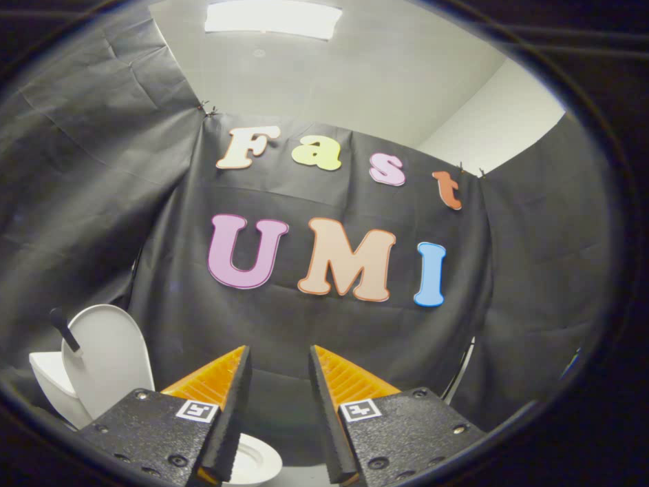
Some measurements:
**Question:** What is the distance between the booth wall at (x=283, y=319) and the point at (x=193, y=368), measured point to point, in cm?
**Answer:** 39.4

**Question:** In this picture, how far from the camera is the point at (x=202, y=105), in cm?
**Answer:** 96.6

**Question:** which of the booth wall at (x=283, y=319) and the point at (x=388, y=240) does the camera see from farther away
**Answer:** point at (x=388, y=240)

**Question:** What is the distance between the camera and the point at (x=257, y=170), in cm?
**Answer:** 91.5

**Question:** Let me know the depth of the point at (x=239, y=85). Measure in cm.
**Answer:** 172.3

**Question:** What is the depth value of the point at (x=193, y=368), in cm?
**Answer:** 54.8

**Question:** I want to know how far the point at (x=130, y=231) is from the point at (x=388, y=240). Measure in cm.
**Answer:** 98.6

